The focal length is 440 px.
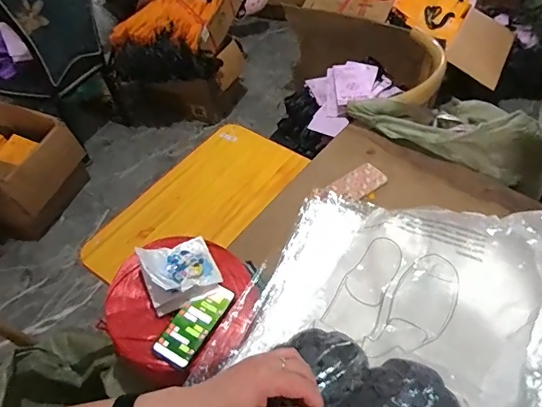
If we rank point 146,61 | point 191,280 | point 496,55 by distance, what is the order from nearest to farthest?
1. point 191,280
2. point 146,61
3. point 496,55

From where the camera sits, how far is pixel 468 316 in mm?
492

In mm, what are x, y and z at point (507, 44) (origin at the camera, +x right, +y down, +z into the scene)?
(1318, -888, 2429)

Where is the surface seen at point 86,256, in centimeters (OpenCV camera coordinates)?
(-44.0, 12.6, 103.9)

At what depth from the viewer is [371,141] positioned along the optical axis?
50.00 inches

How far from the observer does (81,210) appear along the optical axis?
2.018m

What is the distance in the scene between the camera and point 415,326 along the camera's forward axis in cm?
53.4

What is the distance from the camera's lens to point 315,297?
0.642 metres

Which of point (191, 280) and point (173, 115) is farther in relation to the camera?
point (173, 115)

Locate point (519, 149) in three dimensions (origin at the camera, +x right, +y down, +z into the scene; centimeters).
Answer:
(69.1, -14.9, 121.0)

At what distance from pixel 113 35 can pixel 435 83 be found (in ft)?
4.510

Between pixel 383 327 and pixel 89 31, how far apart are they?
186.3 centimetres

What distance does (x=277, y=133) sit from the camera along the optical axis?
1.674 metres

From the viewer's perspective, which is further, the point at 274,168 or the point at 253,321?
the point at 274,168

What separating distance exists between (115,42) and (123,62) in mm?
115

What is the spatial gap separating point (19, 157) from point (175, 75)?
0.805 meters

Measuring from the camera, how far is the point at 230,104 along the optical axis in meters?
2.479

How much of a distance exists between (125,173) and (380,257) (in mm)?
1793

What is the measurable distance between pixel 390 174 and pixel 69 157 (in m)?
1.330

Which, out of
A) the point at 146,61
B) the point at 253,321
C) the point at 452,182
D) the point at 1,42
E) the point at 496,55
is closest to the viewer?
the point at 253,321

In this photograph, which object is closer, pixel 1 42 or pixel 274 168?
pixel 274 168

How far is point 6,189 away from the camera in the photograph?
168.2 cm

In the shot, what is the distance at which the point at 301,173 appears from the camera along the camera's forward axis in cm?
118.8
